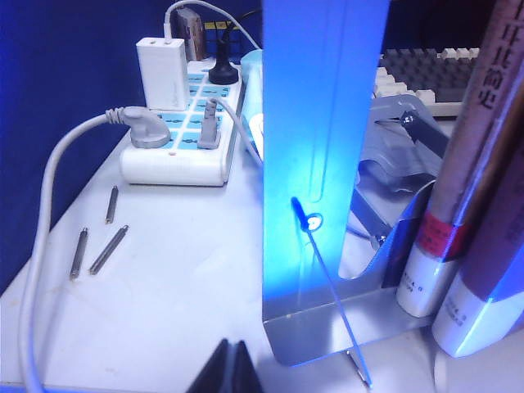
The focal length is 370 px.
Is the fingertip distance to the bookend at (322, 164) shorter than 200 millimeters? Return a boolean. True
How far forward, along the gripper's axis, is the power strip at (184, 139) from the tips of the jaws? Around 26.9 centimeters to go.
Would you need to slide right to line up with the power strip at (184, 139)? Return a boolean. False
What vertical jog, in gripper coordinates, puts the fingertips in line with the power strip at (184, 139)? Go 4.3 centimeters down.
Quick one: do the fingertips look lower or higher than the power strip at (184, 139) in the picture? In the picture, the fingertips appear lower than the power strip at (184, 139).
